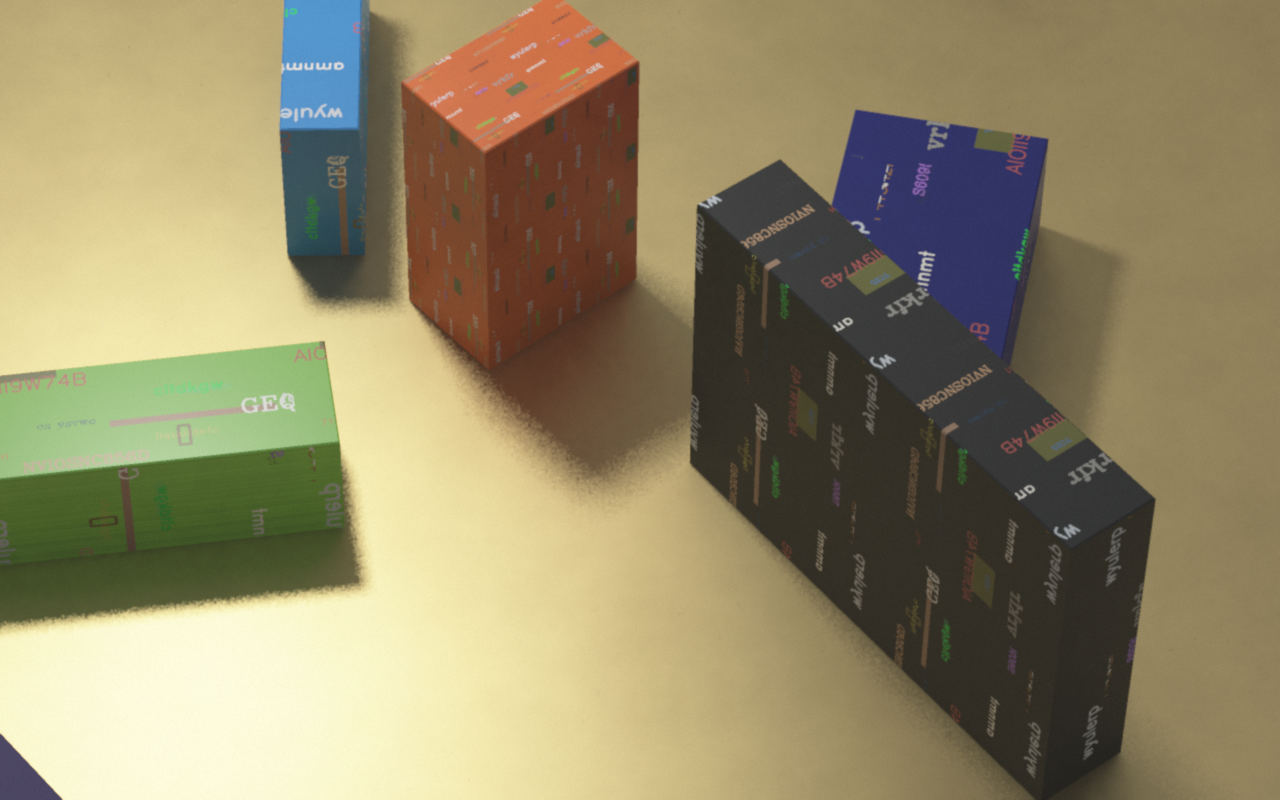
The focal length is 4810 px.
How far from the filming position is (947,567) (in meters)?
2.22

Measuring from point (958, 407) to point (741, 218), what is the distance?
0.15 meters

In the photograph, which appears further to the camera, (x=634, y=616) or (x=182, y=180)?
(x=182, y=180)

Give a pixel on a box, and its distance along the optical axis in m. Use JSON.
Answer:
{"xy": [916, 479], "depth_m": 2.206}

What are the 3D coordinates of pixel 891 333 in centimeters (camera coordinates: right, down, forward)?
(11.5, -3.0, 220.3)

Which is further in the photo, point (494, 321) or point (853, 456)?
point (494, 321)

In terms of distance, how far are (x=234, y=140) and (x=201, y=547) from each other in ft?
0.92

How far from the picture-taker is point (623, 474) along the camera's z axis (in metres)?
2.39

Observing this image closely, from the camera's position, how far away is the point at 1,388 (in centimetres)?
233.8

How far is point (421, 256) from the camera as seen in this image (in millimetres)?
2430

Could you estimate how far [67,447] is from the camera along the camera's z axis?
2313mm

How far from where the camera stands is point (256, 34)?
2597 millimetres

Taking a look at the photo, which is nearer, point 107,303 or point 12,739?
point 12,739

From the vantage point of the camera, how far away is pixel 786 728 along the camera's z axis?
2.29 metres

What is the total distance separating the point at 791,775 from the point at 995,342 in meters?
0.25

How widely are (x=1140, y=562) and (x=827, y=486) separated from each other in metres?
0.18

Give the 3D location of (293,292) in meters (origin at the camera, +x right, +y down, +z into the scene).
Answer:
(-0.178, -0.055, 2.470)

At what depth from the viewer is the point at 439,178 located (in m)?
2.37
